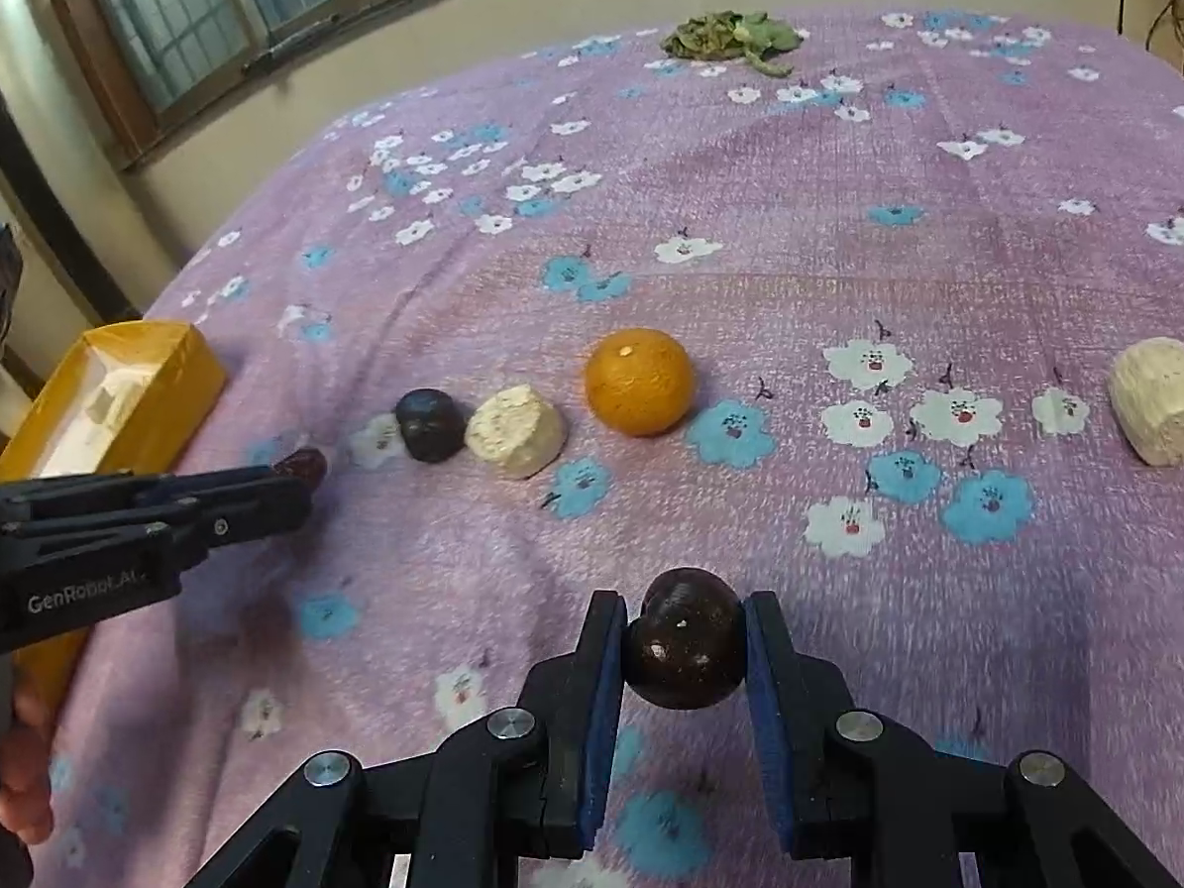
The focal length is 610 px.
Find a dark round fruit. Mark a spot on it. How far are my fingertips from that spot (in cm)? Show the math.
Where the fingertips would meet: pixel (682, 618), depth ≈ 12.9 cm
Dark round fruit: pixel (684, 650), depth ≈ 10.5 cm
Forward = object depth − fingertip depth = 10.5 − 12.9 = -2.4 cm
Right of the fingertips ≈ 0.0 cm
Down from the fingertips ≈ -0.1 cm
Distance = √(forward² + right² + down²) = √((-2.4)² + 0.0² + (-0.1)²) = 2.4 cm
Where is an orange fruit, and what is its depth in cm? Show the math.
Position in the image: (640, 374)
Opposite edges: (585, 382), (694, 382)
Size in pixels = 694 − 585 = 109 px
True size ≈ 3.1 cm
Distance = focal length × true size / size in pixels = 610 × 3.1 / 109 = 17.3 cm
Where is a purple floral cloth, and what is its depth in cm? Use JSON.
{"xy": [905, 253], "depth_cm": 21.3}
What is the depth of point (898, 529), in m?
0.15
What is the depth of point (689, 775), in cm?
12.3
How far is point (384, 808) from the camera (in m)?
0.06
